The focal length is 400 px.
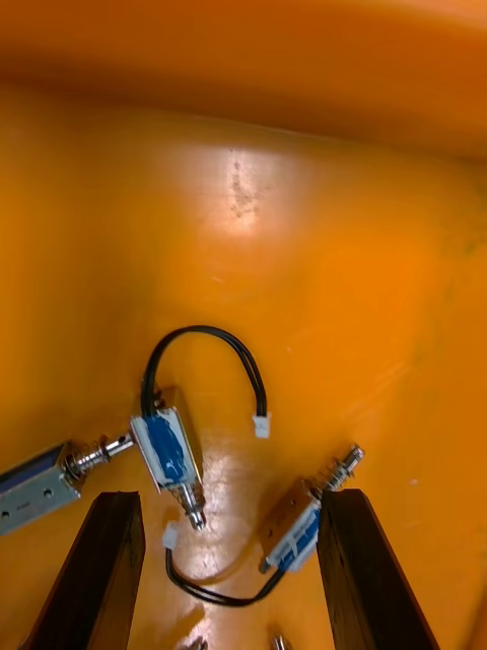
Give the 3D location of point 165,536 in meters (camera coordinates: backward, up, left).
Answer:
(-0.146, -0.082, 0.025)

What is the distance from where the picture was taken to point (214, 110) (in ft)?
0.353

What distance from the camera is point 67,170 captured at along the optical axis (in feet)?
0.366

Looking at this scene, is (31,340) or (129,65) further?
(31,340)

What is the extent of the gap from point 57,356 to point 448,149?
13.7 cm

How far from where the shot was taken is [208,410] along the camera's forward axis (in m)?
0.139

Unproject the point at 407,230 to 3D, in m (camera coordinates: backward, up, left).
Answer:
(-0.131, 0.028, -0.057)

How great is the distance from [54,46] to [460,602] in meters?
0.262

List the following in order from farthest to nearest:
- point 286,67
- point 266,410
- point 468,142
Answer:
point 266,410
point 468,142
point 286,67

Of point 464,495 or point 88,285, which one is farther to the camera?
point 464,495

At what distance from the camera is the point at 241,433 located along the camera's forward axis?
0.143 meters

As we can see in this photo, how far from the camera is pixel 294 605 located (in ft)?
0.564

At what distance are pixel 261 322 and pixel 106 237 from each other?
0.055m

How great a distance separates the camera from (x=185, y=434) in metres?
0.125

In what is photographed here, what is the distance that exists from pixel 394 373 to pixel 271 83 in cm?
10.6

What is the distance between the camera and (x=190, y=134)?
113 mm

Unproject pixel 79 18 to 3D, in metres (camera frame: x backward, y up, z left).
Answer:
(-0.066, 0.050, 0.026)

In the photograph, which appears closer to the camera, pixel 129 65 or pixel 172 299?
pixel 129 65

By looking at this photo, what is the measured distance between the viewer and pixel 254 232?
0.406 ft

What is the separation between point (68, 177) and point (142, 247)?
2.8cm

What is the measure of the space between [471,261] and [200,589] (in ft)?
0.535

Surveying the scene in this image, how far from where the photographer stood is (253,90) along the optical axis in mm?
90

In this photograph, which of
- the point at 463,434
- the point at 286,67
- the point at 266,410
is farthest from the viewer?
the point at 463,434
